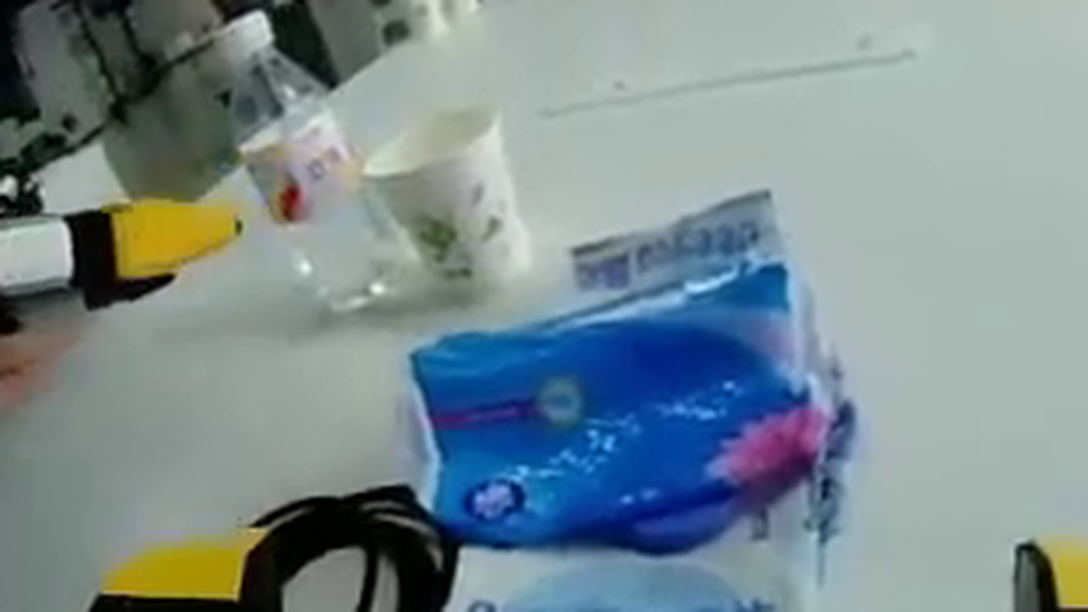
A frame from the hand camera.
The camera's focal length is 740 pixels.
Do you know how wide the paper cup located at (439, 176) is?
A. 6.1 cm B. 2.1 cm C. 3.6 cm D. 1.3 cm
A. 6.1 cm
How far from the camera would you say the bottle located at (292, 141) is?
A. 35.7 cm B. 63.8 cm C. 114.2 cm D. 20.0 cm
A. 35.7 cm
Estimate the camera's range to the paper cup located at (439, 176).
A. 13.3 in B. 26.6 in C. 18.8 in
A. 13.3 in
